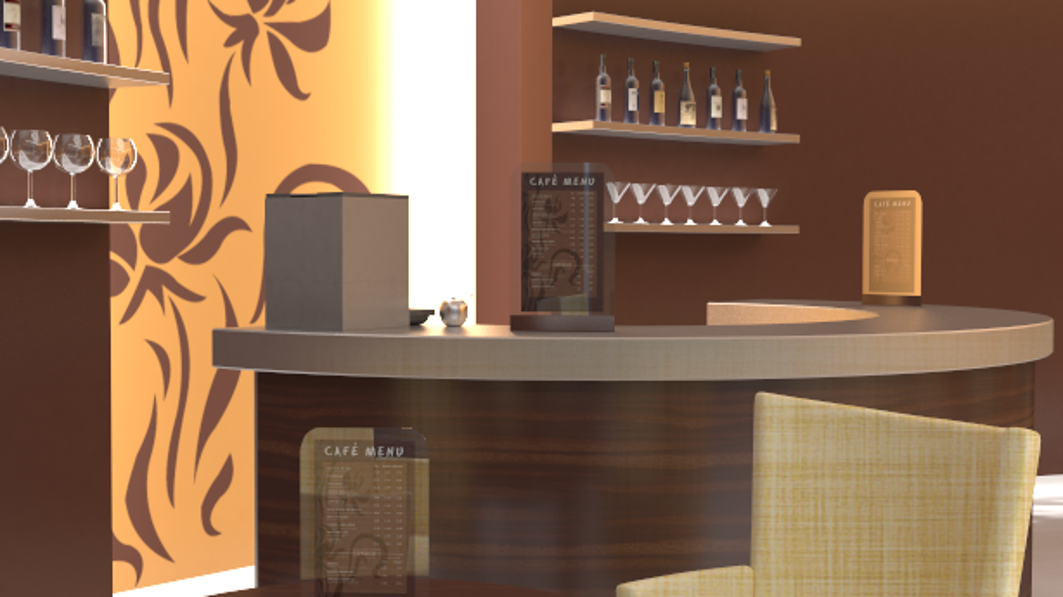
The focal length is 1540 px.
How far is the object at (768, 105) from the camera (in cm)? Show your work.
Endpoints: (768, 71), (768, 133)
Real span ≈ 28.9 cm
Apparent span = 133 − 71 = 62 px
Distance from the camera = focal length × real span ÷ apparent span = 1540 × 28.9 ÷ 62 = 717.8 cm
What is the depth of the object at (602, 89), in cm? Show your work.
Endpoints: (604, 55), (603, 122)
Real span ≈ 28.3 cm
Apparent span = √((604 − 603)² + (122 − 55)²) = 67 px
Distance from the camera = focal length × real span ÷ apparent span = 1540 × 28.3 ÷ 67 = 650.5 cm
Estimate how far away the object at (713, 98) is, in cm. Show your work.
Endpoints: (713, 68), (712, 130)
Real span ≈ 28.1 cm
Apparent span = √((713 − 712)² + (130 − 68)²) = 62 px
Distance from the camera = focal length × real span ÷ apparent span = 1540 × 28.1 ÷ 62 = 698.0 cm
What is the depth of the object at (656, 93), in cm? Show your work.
Endpoints: (657, 61), (654, 126)
Real span ≈ 28.6 cm
Apparent span = √((657 − 654)² + (126 − 61)²) = 65 px
Distance from the camera = focal length × real span ÷ apparent span = 1540 × 28.6 ÷ 65 = 677.6 cm
